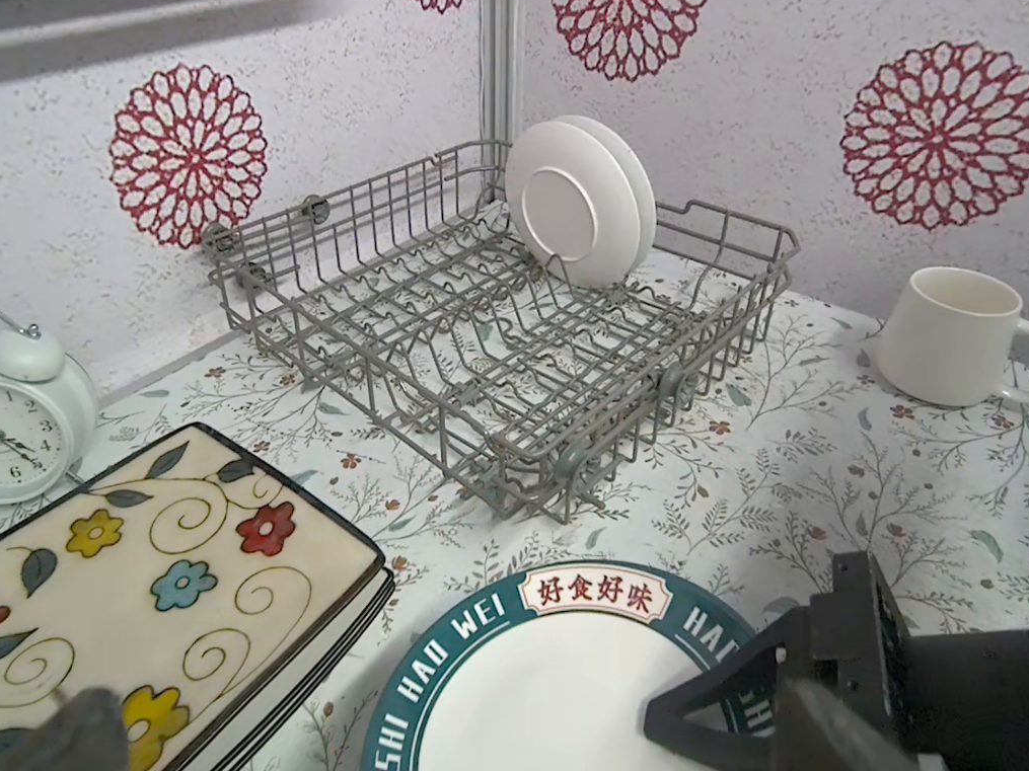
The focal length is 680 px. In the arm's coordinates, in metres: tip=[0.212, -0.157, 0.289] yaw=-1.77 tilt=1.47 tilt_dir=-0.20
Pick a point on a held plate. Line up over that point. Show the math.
Held plate: at (556, 767)
Going straight down, the gripper lands: below the picture
Gap right in the picture ≈ 0.040 m
Gap up in the picture ≈ 0.112 m
Picture right, in the arm's axes = (cos(yaw), sin(yaw)) = (cos(-1.77), sin(-1.77)) = (-0.198, -0.980)
Picture up, in the arm's axes = (-sin(yaw), cos(yaw)) = (0.980, -0.198)
Move = gap right × picture right + gap up × picture up = 0.040 × (-0.198, -0.980) + 0.112 × (0.980, -0.198) = (0.102, -0.061) m
Goal = tip + move = (0.212, -0.157) + (0.102, -0.061) = (0.314, -0.218) m
Length of the move = √(0.102² + (-0.061)²) = 0.119 m
Lined up already (within 0.02 m)? 0.119 ≥ 0.02, so no
